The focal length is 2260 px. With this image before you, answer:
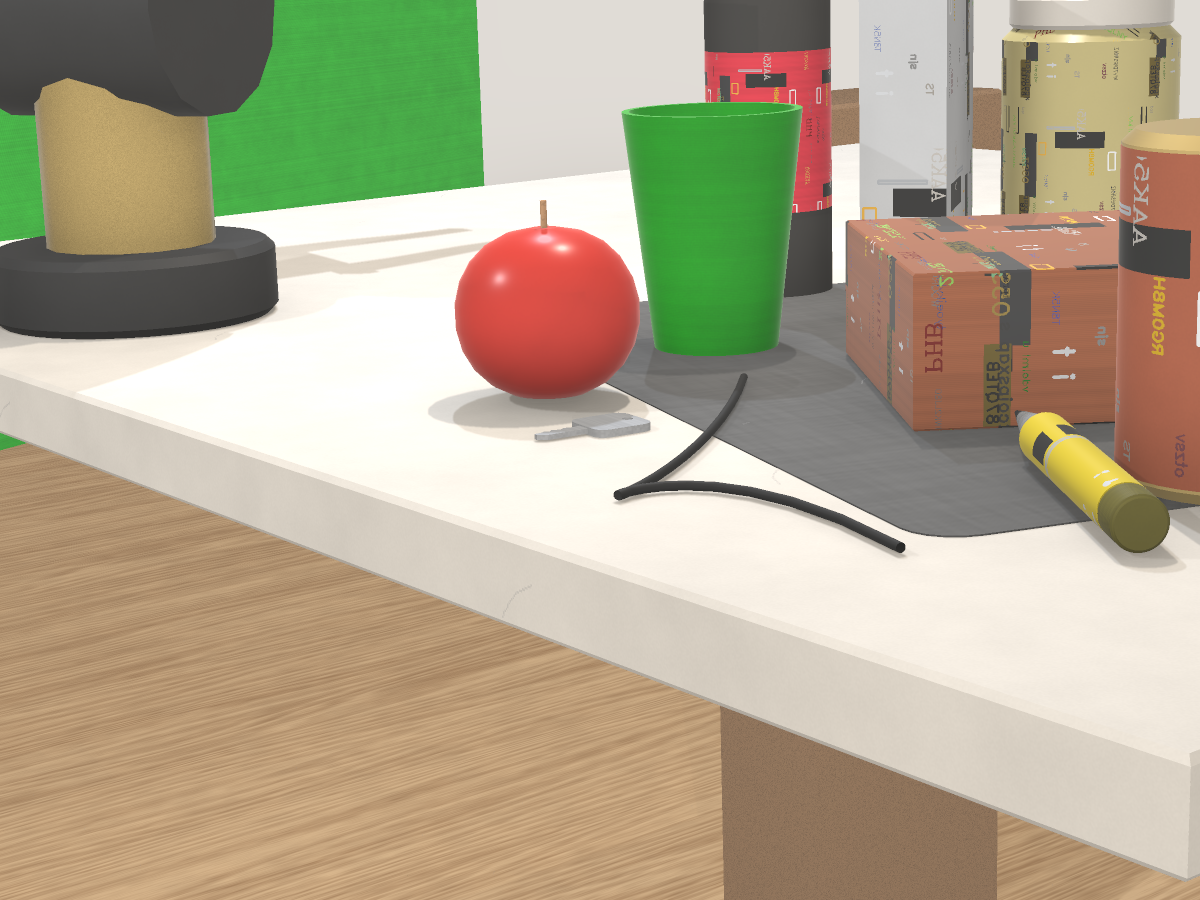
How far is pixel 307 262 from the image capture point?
123.9 centimetres

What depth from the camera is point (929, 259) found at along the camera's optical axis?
2.634ft

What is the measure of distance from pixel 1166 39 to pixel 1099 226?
0.17 m

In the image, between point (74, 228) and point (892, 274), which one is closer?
point (892, 274)

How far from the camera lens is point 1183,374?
2.188ft

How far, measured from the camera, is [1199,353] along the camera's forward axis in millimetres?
663

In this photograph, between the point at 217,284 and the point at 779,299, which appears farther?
the point at 217,284

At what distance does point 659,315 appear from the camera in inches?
37.02

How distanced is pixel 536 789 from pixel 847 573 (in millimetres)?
2421

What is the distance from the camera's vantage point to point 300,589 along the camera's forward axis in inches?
155.51

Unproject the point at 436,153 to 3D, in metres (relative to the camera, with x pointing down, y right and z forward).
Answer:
(-0.836, -0.461, 6.363)

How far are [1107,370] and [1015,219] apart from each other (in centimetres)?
13.5

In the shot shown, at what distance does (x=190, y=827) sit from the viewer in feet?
9.54

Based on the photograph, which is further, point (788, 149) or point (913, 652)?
point (788, 149)

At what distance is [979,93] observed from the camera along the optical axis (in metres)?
2.17

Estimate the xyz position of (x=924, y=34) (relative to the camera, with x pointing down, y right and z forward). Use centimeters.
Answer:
(-17.4, 13.6, 94.3)

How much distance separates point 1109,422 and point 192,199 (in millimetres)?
465
